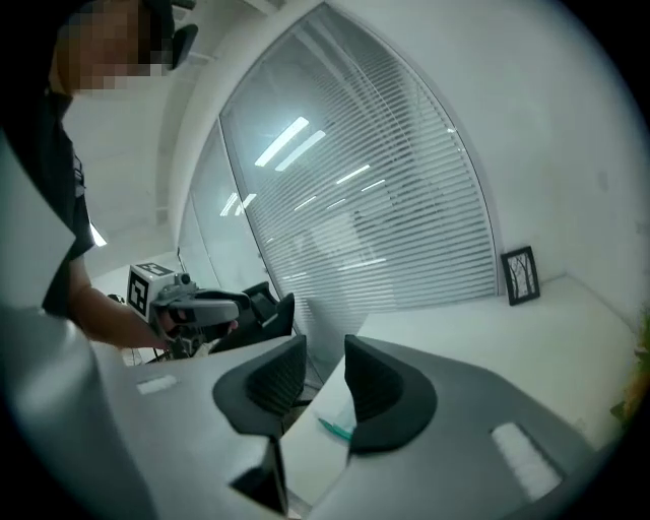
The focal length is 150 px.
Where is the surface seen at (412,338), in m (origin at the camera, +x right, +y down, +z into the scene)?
(0.264, 0.247, 0.399)

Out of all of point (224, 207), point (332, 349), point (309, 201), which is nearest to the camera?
point (309, 201)

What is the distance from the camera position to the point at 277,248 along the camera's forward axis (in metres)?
0.88

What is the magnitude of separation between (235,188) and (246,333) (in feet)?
3.06

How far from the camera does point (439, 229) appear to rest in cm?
45.1

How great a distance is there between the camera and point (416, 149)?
0.41m

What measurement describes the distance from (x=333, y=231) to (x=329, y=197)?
14.6 centimetres

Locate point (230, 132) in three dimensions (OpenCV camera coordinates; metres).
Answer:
(-0.708, -0.926, 0.833)

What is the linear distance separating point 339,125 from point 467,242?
0.65m

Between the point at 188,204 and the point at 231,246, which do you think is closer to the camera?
the point at 231,246

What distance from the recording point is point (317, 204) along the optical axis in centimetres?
66.9

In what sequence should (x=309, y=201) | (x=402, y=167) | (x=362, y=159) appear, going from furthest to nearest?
(x=309, y=201), (x=362, y=159), (x=402, y=167)

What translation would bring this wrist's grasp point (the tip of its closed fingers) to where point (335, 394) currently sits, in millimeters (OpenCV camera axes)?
(31, 293, 205)

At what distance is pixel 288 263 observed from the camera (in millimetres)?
870

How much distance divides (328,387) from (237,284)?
1.30 meters

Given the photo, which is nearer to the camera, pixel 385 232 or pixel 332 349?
pixel 385 232

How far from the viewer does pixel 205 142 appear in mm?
1033

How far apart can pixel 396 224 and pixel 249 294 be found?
65.1 cm

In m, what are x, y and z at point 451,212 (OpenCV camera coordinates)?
(0.417, -0.150, 0.416)

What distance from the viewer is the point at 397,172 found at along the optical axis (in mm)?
469

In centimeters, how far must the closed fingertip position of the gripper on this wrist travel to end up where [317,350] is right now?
105.6

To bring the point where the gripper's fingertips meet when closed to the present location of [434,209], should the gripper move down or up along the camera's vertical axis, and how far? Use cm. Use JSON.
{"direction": "up", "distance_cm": 21.6}

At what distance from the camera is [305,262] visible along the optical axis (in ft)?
2.64

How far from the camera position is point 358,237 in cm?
61.6

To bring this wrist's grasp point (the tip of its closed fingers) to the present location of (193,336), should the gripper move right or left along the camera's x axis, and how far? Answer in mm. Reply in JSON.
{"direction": "left", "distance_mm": 193}

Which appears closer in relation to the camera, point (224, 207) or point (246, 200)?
point (246, 200)

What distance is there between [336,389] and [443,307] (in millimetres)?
453
